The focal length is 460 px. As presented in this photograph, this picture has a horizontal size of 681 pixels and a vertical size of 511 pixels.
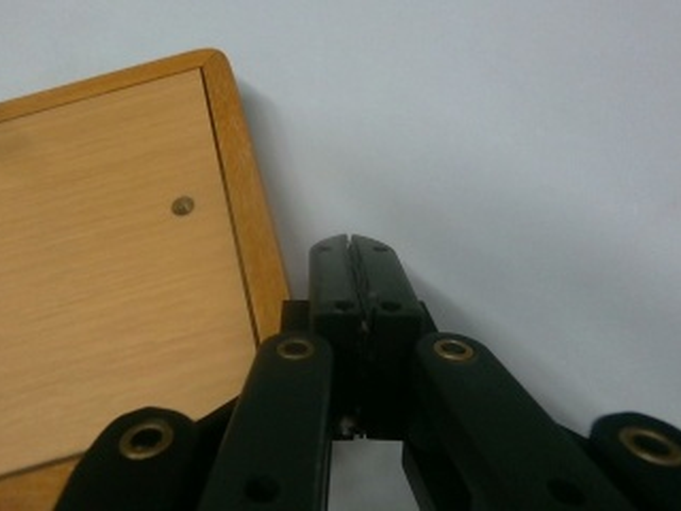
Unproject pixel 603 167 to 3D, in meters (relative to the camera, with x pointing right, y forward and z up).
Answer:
(0.076, 0.141, 0.026)

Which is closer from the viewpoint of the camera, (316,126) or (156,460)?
(156,460)

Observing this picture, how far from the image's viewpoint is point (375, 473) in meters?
0.104

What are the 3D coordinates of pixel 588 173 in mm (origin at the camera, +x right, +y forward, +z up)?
(71, 140, 24)

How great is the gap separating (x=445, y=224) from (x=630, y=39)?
10.0cm

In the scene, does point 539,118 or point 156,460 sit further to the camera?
point 539,118

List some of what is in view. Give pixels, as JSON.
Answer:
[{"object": "small screw", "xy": [181, 205]}]

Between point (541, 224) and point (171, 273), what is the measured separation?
0.103m

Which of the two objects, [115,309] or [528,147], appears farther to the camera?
[528,147]

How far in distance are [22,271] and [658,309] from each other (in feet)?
0.556

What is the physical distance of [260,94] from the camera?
16.3cm

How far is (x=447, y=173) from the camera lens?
0.142m

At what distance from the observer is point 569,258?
0.127 m

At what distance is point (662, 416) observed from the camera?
108 mm

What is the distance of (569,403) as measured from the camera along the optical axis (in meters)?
0.110

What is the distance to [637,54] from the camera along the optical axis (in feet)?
0.533

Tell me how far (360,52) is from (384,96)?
2.5 cm

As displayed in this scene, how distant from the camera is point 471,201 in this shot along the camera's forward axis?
0.137 meters
